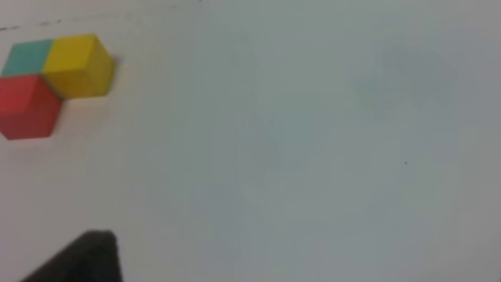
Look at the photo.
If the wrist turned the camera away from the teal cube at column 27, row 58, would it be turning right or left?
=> right
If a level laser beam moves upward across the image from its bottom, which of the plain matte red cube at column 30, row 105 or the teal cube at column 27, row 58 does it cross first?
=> the plain matte red cube
